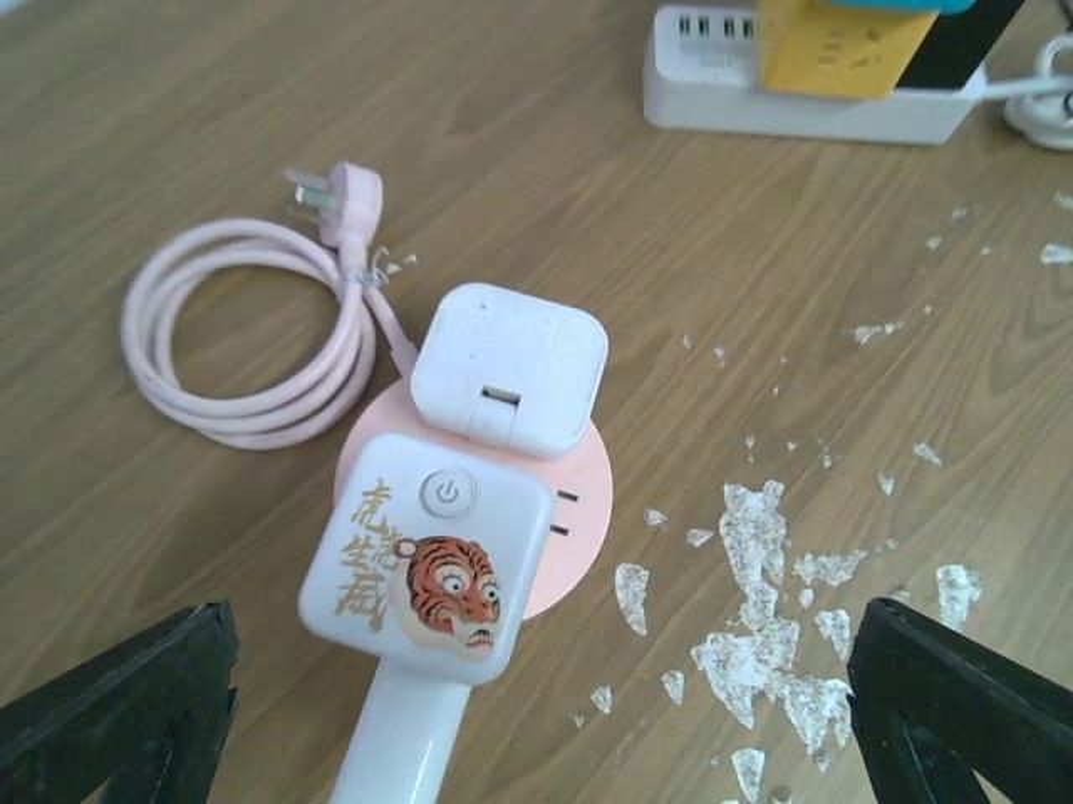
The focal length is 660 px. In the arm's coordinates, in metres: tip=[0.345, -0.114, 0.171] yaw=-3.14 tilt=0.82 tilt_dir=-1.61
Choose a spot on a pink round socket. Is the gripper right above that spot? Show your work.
Pink round socket: at (579, 503)
Spot straight below the gripper: (521, 657)
Error right in the image ~ 0.020 m
Error up in the image ~ 0.051 m
Image right, in the arm's axes = (cos(yaw), sin(yaw)) = (cos(-3.14), sin(-3.14)) = (-1.000, -0.002)
Image up, in the arm's axes = (-sin(yaw), cos(yaw)) = (0.002, -1.000)
Move = error right * image right + error up * image up = 0.020 * (-1.000, -0.002) + 0.051 * (0.002, -1.000) = (-0.020, -0.051) m
New position = tip + move = (0.345, -0.114) + (-0.020, -0.051) = (0.325, -0.165) m
Distance to move = sqrt((-0.020)**2 + (-0.051)**2) = 0.055 m
Lined up (within 0.02 m)? 0.055 >= 0.02, so no
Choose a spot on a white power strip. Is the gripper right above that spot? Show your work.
White power strip: at (788, 104)
Spot straight below the gripper: (521, 657)
Error right in the image ~ 0.128 m
Error up in the image ~ 0.248 m
Image right, in the arm's axes = (cos(yaw), sin(yaw)) = (cos(-3.14), sin(-3.14)) = (-1.000, -0.002)
Image up, in the arm's axes = (-sin(yaw), cos(yaw)) = (0.002, -1.000)
Move = error right * image right + error up * image up = 0.128 * (-1.000, -0.002) + 0.248 * (0.002, -1.000) = (-0.128, -0.248) m
New position = tip + move = (0.345, -0.114) + (-0.128, -0.248) = (0.217, -0.362) m
Distance to move = sqrt((-0.128)**2 + (-0.248)**2) = 0.279 m
Lined up (within 0.02 m)? 0.279 >= 0.02, so no
